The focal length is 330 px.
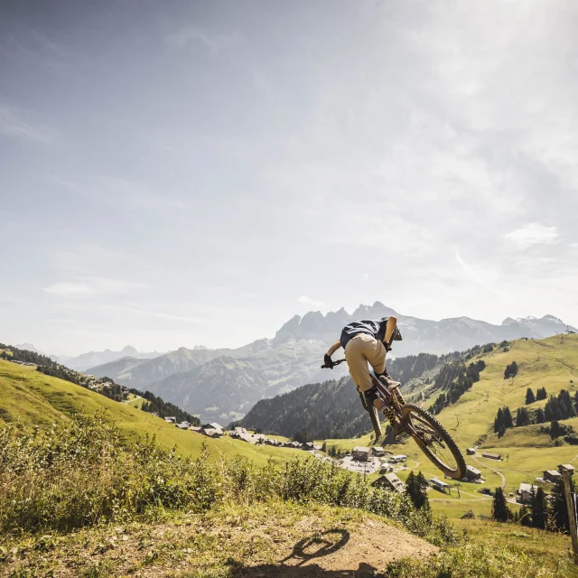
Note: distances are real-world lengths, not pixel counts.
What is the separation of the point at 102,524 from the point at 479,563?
29.2 ft

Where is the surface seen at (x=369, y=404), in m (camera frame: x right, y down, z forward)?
(2.37, 3.37, 9.53)

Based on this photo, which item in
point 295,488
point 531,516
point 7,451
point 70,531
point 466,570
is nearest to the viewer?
point 466,570

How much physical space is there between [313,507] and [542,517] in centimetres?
6820

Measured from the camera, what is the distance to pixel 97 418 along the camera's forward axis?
1184 centimetres

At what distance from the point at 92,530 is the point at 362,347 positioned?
804cm

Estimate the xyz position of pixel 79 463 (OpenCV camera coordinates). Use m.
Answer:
(-6.48, 5.40, 10.05)

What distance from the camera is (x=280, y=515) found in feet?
31.5

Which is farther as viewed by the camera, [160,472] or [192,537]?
[160,472]

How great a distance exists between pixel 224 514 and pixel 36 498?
4.81m

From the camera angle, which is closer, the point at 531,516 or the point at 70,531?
the point at 70,531

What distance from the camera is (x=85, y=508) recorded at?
338 inches

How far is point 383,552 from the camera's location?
8102 mm

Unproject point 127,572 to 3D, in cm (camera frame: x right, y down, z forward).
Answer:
(-317, 557, 640)

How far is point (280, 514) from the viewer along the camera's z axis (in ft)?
31.8

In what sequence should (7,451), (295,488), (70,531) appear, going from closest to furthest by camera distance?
(70,531) → (7,451) → (295,488)

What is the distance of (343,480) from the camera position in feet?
48.2

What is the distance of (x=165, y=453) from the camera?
12086mm

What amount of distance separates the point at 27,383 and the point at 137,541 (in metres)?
87.8

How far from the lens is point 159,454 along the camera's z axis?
11.8m

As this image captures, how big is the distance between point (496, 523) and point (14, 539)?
59.3 metres

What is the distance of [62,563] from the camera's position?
6656mm
